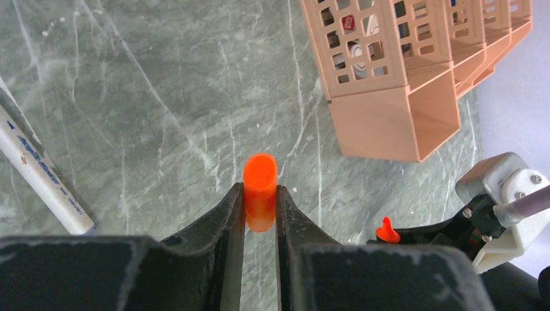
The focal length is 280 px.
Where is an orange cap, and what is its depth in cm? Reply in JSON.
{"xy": [260, 166], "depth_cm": 12.7}
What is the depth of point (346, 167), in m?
0.319
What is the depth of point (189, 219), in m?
0.221
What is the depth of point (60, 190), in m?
0.166
